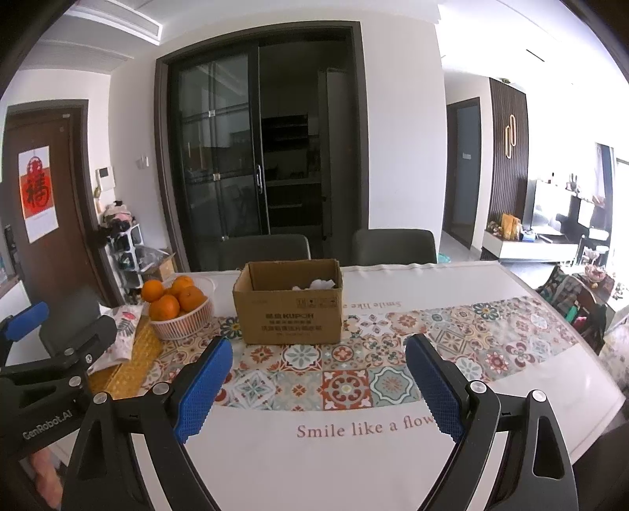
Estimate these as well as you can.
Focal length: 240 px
<question>Find the depth of the surface at 146,100. (in metres)</question>
<answer>About 1.175 m.</answer>
<question>Find the depth of the surface at 175,394. (in metres)</question>
<answer>About 0.069 m.</answer>
<question>Find the depth of the surface at 284,470. (in metres)</question>
<answer>About 0.283 m.</answer>
<question>Find the depth of the surface at 243,338. (in metres)</question>
<answer>About 0.542 m.</answer>
<question>Find the depth of the surface at 217,146. (in metres)</question>
<answer>About 1.513 m.</answer>
<question>Find the depth of the surface at 223,74. (in metres)</question>
<answer>About 1.246 m.</answer>
<question>Say the depth of the surface at 253,229. (in metres)</question>
<answer>About 1.809 m.</answer>
<question>What is the distance between the surface at 253,229 and the surface at 217,146, measured point to point (metres)?</question>
<answer>About 0.712 m.</answer>
